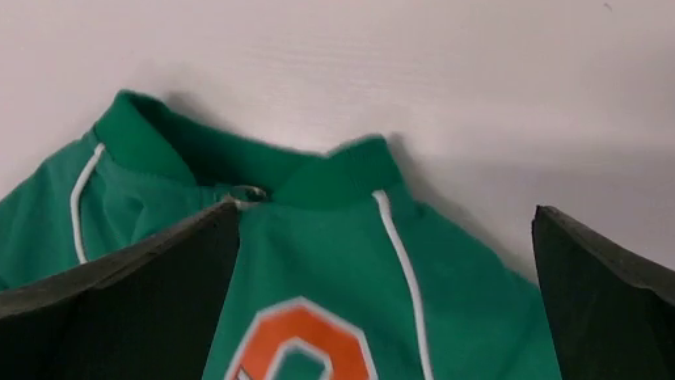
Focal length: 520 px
For the fingertips to be even with the ribbed collar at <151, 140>, the arm must advance nine centimetres.
To line the gripper up with the ribbed collar, it needs to move twelve centimetres to the left.
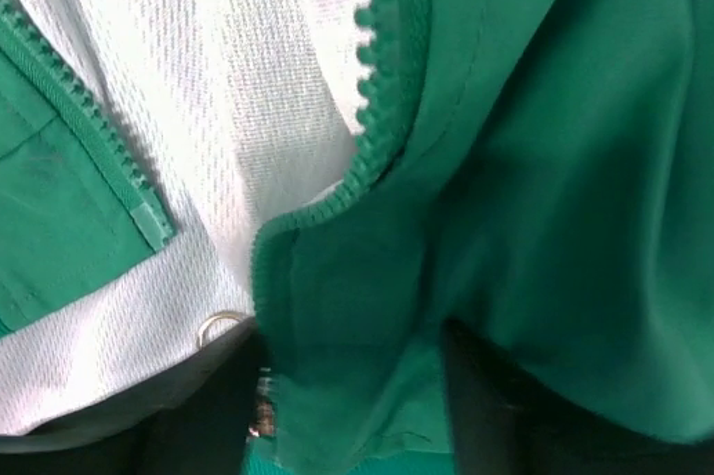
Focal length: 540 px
For the fingertips to be even with the zipper teeth at <33, 54>, the arm must advance four centimetres.
To line the gripper up with the zipper teeth at <33, 54>, it needs to move eight centimetres to the left.
